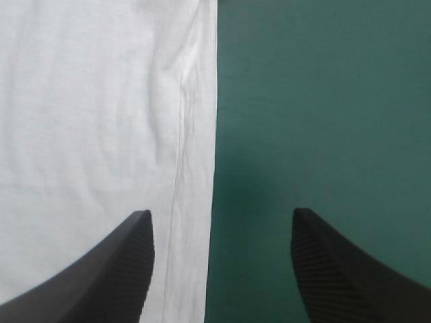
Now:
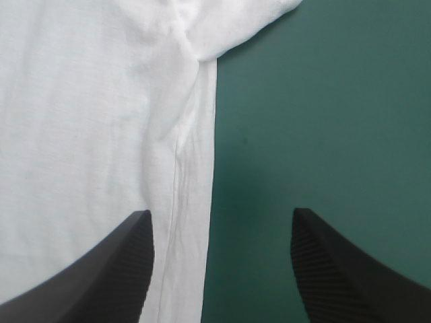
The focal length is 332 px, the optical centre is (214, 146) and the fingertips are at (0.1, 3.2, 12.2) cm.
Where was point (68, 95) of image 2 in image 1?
[77, 32]
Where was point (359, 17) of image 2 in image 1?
out of view
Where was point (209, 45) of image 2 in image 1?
out of view
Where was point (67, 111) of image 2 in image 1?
[76, 47]
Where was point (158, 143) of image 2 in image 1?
[163, 73]
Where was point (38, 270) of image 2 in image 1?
[53, 201]
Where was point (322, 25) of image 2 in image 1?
out of view
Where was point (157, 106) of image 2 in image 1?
[161, 37]
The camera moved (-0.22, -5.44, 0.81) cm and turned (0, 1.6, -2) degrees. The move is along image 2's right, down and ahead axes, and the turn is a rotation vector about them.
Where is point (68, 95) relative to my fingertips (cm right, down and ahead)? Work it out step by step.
Match in image 1: (77, 32)
Lens distortion: small
With the camera's turn undone = (77, 32) rotated by (0, -1.6, 2) degrees = (70, 26)
Parallax in y = 26 − 95 = -69 px
Pixels from centre = 26 − 146 = -120 px
Depth = (focal length × move down − pixels from centre × move ahead) ÷ parallax = (332 × (-5.44) − (-120) × 0.81) ÷ (-69) = (-1806.08 − (-97.2)) ÷ (-69) = -1708.88 ÷ (-69) = 24.8 cm
Right of the camera = (x − centre x) × depth ÷ focal length = (68 − 214) × 24.8 ÷ 332 = -10.9 cm
Down from the camera = (y − centre y) × depth ÷ focal length = (95 − 146) × 24.8 ÷ 332 = -3.8 cm
From the fingertips = (right, down, depth) − fingertips = (-10.9, -3.8, 24.8) − (0.1, 3.2, 12.2) = (-11.0, -7.0, 12.6) cm
Is that point where the fingertips would close? no
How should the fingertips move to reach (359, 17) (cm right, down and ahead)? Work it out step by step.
Match in image 1: out of view, so can't triangulate
Estimated depth ≈ 25.4 cm
Right of the camera ≈ 10.9 cm
Down from the camera ≈ -9.7 cm
From the fingertips = (right, down, depth) − fingertips = (10.9, -9.7, 25.4) − (0.1, 3.2, 12.2) = (10.8, -12.9, 13.2) cm
Is that point where the fingertips would close? no
